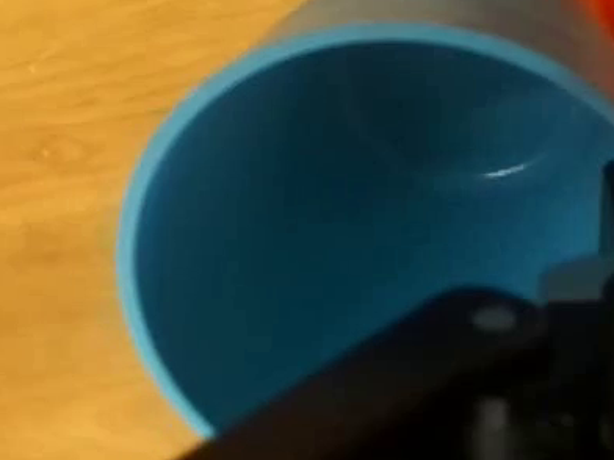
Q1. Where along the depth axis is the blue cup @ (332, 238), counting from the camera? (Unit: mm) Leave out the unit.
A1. 209

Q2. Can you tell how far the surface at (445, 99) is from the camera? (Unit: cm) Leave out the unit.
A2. 22.5

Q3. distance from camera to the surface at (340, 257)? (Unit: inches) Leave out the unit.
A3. 8.2

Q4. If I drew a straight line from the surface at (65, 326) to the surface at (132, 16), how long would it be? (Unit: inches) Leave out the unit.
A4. 6.6

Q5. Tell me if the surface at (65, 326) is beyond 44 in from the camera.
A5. No

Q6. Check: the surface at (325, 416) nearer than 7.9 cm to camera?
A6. No

